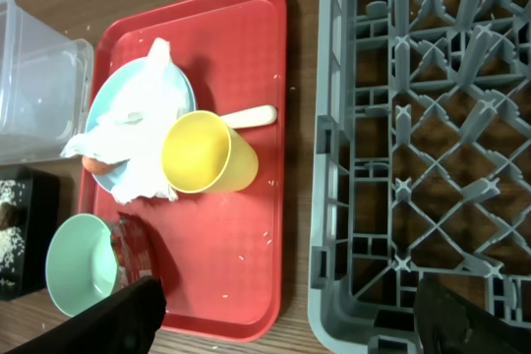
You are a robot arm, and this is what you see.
side offset from the gripper to the cup located at (x=209, y=163): 9 centimeters left.
forward distance from the jaw tips along the approach axis to the cup located at (x=209, y=163): 25 centimeters.
L/R offset from the gripper to the pale blue plate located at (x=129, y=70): 22 centimeters left.
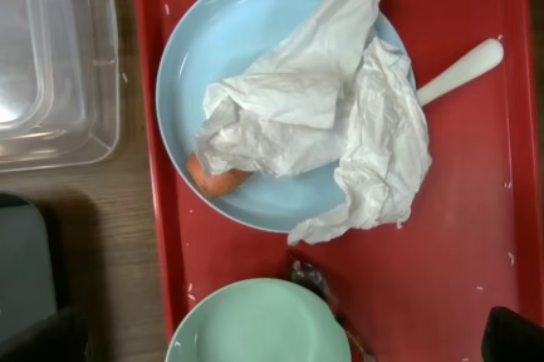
side offset from the gripper to the mint-green bowl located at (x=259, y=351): 2 centimeters left.
forward distance from the jaw tips along the approach axis to the mint-green bowl: 15 centimeters.
L/R offset from the gripper to the pale blue plate located at (x=248, y=14): 3 centimeters left.
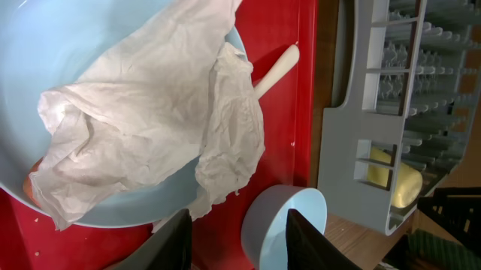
side offset from the gripper to the pale blue plate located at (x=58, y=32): 11 centimeters left.
forward distance from the jaw tips along the approach axis to the pale blue plate: 9 centimeters.
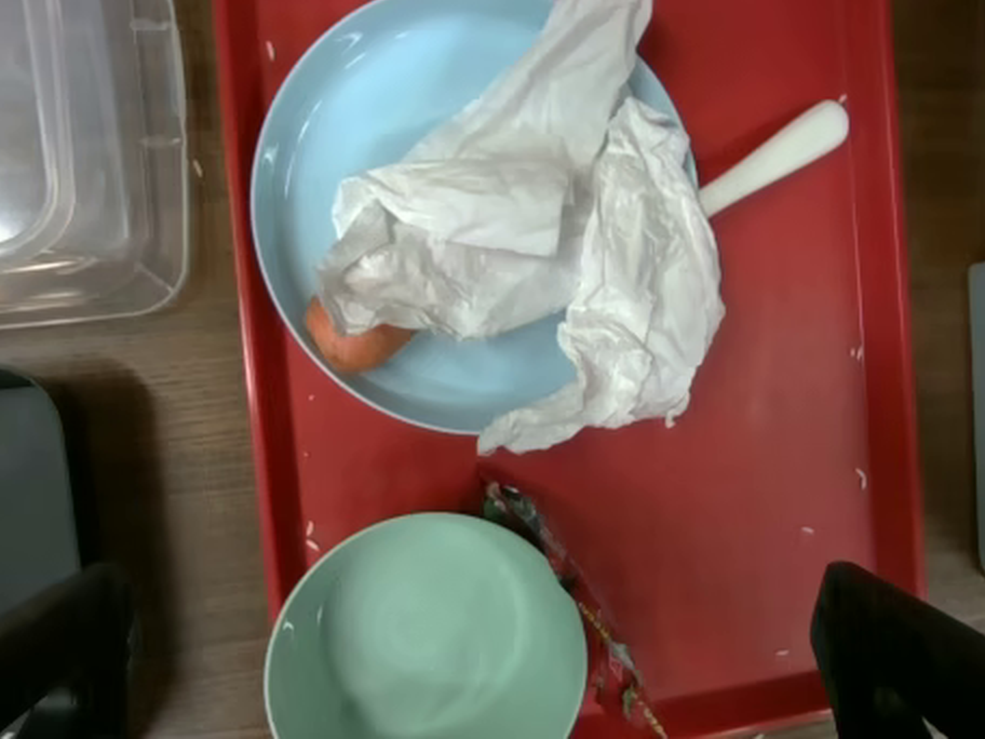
side offset from the gripper to the mint-green bowl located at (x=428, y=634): 2 centimeters left.
forward distance from the jaw tips along the approach axis to the pale blue plate located at (x=415, y=55): 24 centimeters.
